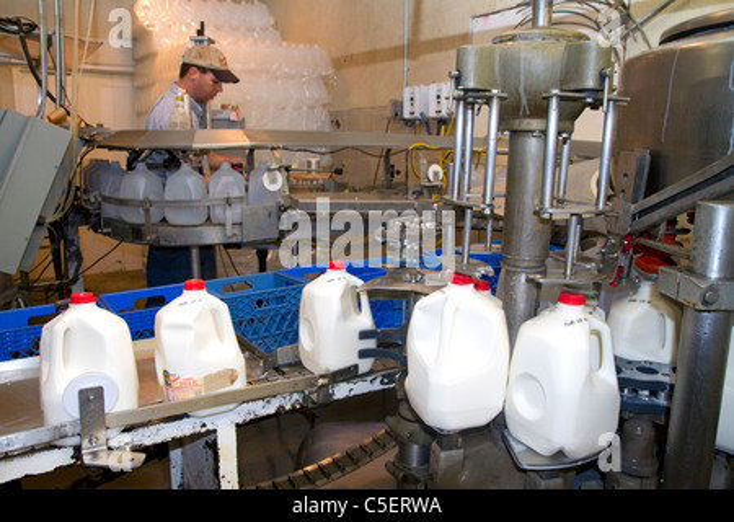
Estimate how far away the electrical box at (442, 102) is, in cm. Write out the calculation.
Endpoints: (440, 82), (440, 118)
Real size ≈ 24.7 cm
Size in pixels = 118 - 82 = 36 px
Focal length ≈ 530 px
Distance from the camera = focal length · real size / size in pixels = 530 · 24.7 / 36 = 363.6 cm
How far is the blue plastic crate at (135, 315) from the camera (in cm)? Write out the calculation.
Endpoints: (97, 302), (182, 290)
Real size ≈ 24.1 cm
Size in pixels = √((182 - 97)² + (302 - 290)²) = 86 px
Distance from the camera = focal length · real size / size in pixels = 530 · 24.1 / 86 = 148.5 cm
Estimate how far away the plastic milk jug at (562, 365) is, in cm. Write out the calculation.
Endpoints: (569, 291), (570, 459)
Real size ≈ 27.3 cm
Size in pixels = √((570 - 569)² + (459 - 291)²) = 168 px
Distance from the camera = focal length · real size / size in pixels = 530 · 27.3 / 168 = 86.1 cm
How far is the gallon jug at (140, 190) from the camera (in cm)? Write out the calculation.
Endpoints: (142, 163), (142, 223)
Real size ≈ 27.6 cm
Size in pixels = 223 - 163 = 60 px
Distance from the camera = focal length · real size / size in pixels = 530 · 27.6 / 60 = 243.8 cm
